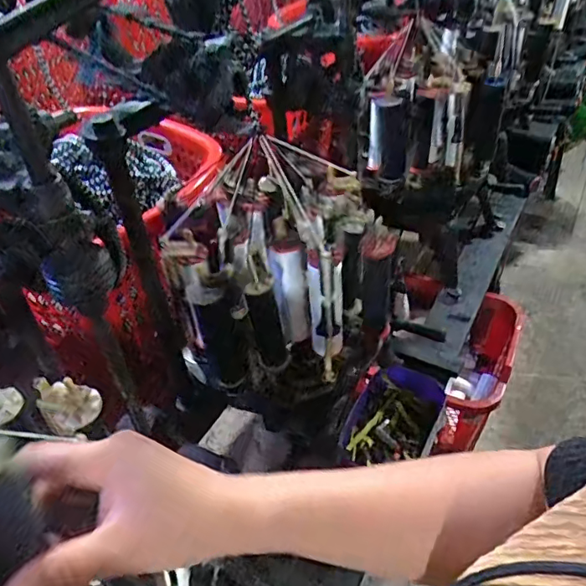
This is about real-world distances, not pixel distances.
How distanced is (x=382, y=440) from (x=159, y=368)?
35.8 cm

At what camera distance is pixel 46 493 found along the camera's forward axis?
0.27 meters

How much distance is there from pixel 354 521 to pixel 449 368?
65.9 cm

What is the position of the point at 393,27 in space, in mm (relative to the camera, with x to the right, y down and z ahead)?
(192, -511, 1012)

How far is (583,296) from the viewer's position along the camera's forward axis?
165.4 centimetres

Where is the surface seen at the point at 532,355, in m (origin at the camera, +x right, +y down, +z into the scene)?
(0.800, 0.209, 1.761)

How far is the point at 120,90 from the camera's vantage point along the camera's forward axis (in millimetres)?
571

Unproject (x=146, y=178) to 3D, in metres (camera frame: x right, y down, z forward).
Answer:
(-0.208, -0.162, 0.748)

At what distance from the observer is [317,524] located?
31.5 cm

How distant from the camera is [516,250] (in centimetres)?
187.3

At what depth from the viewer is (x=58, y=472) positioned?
0.27 meters

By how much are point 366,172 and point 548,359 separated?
3.296 feet

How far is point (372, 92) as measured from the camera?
910 millimetres

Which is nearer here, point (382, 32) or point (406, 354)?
point (406, 354)

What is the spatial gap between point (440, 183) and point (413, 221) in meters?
0.15

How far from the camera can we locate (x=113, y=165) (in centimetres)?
50.6

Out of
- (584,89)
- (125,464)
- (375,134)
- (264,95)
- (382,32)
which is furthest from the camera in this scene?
(584,89)

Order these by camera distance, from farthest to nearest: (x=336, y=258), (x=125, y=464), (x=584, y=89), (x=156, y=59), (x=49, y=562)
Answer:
1. (x=584, y=89)
2. (x=336, y=258)
3. (x=156, y=59)
4. (x=125, y=464)
5. (x=49, y=562)

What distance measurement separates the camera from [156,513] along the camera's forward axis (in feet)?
0.92

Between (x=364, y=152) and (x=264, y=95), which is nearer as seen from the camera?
(x=264, y=95)

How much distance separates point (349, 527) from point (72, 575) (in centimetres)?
15.8

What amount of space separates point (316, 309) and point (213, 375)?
6.85 inches

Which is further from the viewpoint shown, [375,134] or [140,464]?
[375,134]
